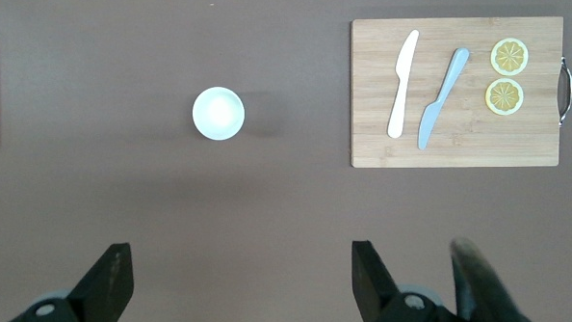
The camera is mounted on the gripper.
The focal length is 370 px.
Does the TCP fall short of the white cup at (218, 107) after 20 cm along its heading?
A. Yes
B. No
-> A. Yes
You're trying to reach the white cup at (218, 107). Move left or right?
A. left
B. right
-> A. left
